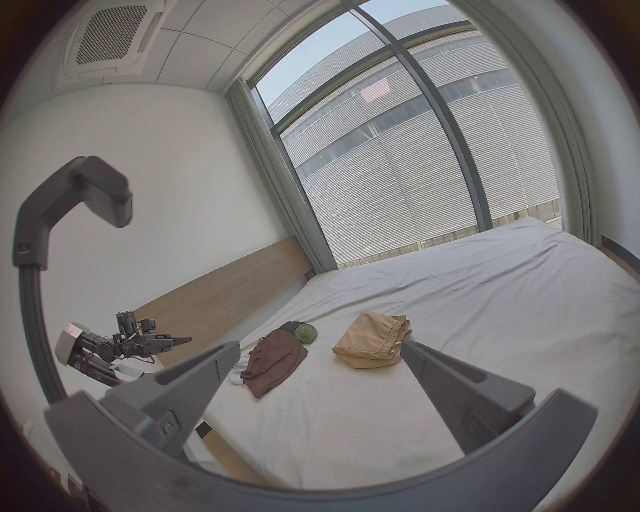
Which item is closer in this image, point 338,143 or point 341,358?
point 341,358

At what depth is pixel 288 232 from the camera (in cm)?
179.8

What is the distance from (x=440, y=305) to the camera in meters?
0.573

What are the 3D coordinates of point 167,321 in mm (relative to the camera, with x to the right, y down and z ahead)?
(-849, 366, 739)

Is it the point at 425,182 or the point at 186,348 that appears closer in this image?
the point at 186,348

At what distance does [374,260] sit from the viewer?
156.4 centimetres

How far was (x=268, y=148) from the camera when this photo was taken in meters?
1.502

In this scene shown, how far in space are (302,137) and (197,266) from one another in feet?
4.875

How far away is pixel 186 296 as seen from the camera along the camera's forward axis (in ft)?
2.857

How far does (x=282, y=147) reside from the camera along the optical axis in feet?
5.277

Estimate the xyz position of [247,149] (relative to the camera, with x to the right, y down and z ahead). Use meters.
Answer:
(-0.802, -1.190, 1.650)

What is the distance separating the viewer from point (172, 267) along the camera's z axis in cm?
87.5

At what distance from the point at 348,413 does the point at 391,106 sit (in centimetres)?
182.2

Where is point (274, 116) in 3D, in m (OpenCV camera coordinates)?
(-0.510, -1.574, 1.592)

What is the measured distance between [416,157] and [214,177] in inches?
65.37

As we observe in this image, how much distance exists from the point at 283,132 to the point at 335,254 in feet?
4.676

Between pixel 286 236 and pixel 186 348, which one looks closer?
pixel 186 348

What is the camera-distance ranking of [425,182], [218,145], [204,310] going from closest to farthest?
1. [204,310]
2. [425,182]
3. [218,145]

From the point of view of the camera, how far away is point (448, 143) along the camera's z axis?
3.169ft

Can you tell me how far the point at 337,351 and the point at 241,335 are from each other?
80.2 centimetres

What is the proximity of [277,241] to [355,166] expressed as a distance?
1003mm

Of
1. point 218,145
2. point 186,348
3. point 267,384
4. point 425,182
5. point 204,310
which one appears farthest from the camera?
point 218,145

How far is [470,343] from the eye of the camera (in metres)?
0.358
